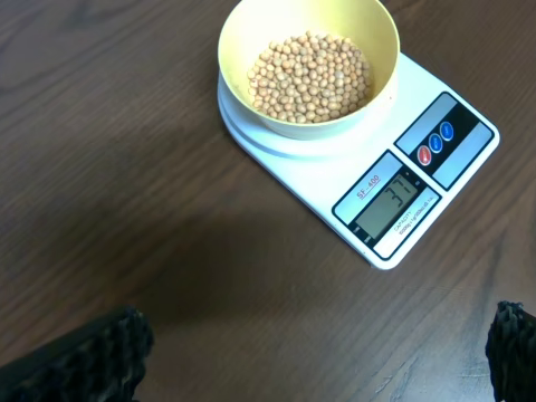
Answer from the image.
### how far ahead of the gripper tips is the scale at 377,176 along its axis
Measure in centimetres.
18.2 centimetres.

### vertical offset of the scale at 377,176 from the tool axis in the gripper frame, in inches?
Down: 1.2 inches.

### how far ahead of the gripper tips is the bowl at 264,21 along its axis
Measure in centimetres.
22.5 centimetres.

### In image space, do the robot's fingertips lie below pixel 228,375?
No.

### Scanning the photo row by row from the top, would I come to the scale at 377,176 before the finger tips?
Yes.

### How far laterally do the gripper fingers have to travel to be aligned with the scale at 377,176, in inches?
Right: 1.7 inches.

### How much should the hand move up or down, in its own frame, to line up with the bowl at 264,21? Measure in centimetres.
Up: 7.4 centimetres.

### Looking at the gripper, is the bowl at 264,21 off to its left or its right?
Left.

